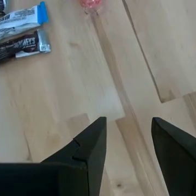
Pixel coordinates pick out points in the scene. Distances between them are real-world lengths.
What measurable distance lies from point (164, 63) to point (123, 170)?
0.132 metres

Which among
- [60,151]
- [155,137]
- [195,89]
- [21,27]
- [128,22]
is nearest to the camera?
[60,151]

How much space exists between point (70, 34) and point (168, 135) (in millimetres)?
190

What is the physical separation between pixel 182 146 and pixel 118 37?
0.171 metres

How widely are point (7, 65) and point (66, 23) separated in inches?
3.85

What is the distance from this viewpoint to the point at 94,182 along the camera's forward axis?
71 millimetres

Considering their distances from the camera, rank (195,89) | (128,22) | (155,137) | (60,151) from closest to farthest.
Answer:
(60,151) → (155,137) → (195,89) → (128,22)

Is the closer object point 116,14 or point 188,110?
point 188,110

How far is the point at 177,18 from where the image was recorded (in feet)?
0.637

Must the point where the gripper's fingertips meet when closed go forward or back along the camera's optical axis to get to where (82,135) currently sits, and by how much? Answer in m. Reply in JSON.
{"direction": "back", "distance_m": 0.027}

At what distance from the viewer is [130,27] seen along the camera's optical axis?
8.19 inches

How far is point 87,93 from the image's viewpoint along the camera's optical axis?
0.218 m

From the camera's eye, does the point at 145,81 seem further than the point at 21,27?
No

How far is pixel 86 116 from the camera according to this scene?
0.217 m

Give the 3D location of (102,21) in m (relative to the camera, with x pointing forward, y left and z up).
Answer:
(0.217, -0.006, 0.094)

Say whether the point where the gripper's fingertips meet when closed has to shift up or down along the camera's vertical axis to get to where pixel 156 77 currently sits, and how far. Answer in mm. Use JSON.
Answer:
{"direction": "up", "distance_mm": 41}

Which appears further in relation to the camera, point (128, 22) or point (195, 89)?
point (128, 22)

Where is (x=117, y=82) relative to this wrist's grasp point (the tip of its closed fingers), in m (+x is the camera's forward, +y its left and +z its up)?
(0.102, -0.001, 0.037)

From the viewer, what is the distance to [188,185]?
0.064 metres

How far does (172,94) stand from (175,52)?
0.158 feet

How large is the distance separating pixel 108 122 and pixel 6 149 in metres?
0.141

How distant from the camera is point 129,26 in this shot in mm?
209

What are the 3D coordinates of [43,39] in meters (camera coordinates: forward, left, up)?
(0.230, 0.067, 0.074)

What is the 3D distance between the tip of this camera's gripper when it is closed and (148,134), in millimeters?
99

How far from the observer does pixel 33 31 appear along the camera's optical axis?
0.237 m

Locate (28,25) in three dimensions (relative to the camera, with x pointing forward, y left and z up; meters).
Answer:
(0.229, 0.085, 0.090)

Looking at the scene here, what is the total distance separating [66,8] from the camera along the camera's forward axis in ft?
0.757
